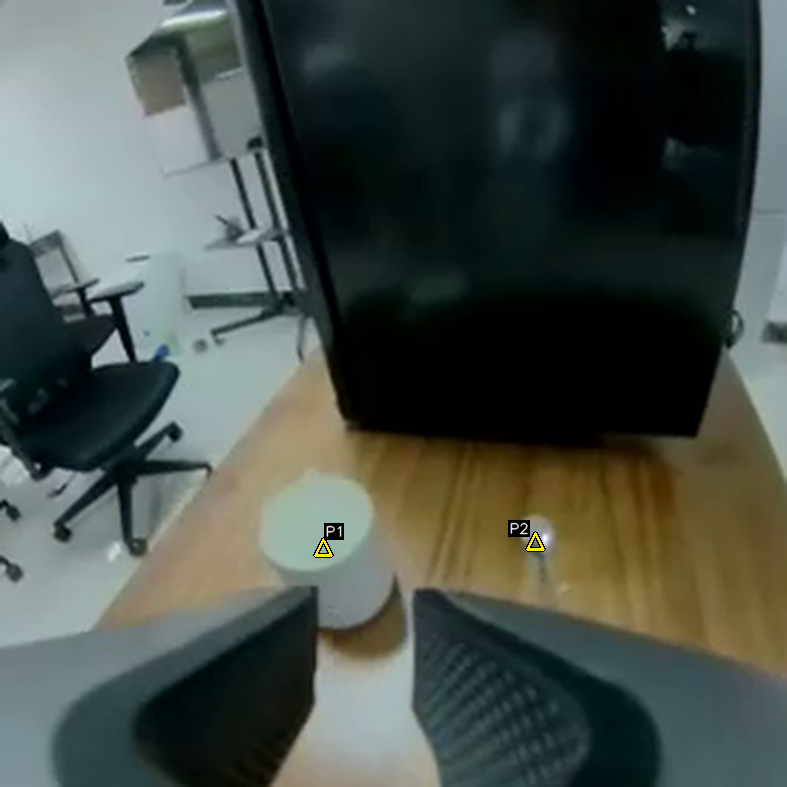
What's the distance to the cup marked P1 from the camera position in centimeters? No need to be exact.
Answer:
27 centimeters
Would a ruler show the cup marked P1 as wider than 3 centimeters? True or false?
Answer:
true
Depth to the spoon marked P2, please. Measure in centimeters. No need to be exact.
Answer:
32 centimeters
